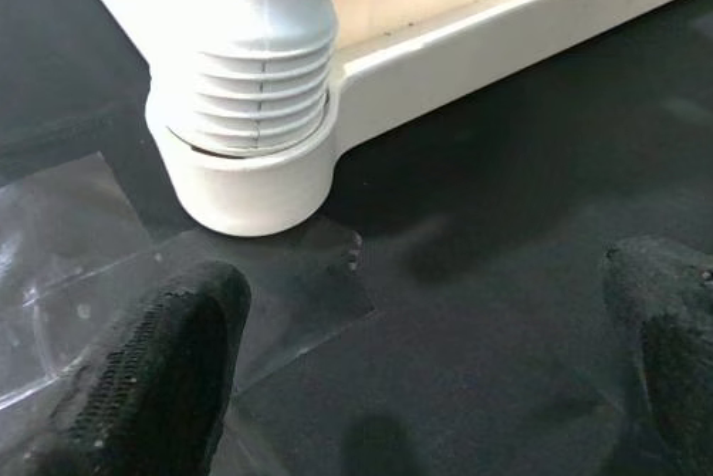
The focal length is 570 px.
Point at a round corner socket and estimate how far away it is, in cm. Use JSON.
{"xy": [264, 193], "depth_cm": 15.8}
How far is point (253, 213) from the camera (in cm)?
16.3
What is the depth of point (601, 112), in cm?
22.9
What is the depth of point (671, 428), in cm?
7.9
